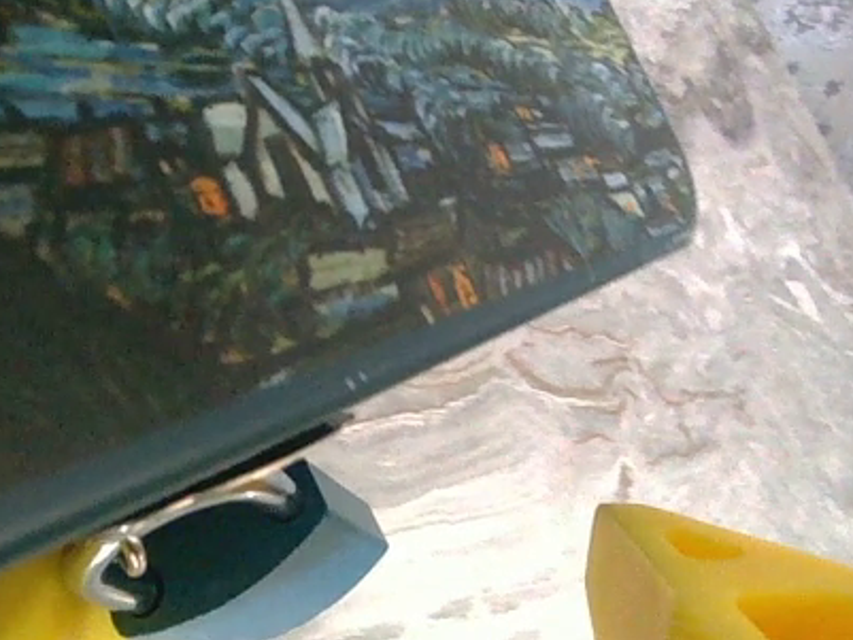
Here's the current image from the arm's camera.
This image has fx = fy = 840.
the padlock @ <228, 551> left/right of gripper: left
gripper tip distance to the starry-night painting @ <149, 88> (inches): 2.3
